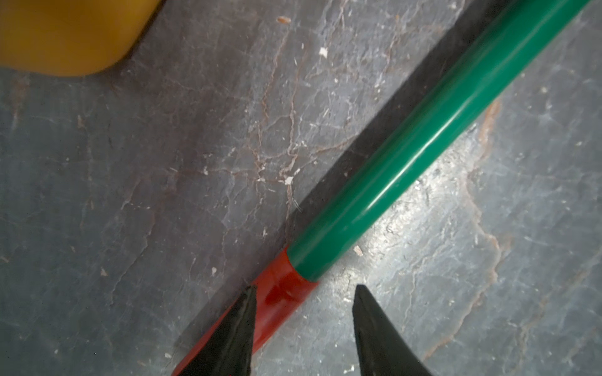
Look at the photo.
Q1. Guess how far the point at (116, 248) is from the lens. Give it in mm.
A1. ~133 millimetres

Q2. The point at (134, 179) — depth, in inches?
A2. ~4.9 inches

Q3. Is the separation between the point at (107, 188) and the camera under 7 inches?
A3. yes

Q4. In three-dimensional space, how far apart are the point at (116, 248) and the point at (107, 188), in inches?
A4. ~1.4 inches

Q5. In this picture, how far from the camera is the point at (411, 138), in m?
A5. ~0.095 metres

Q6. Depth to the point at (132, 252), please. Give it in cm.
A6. ~13.3 centimetres

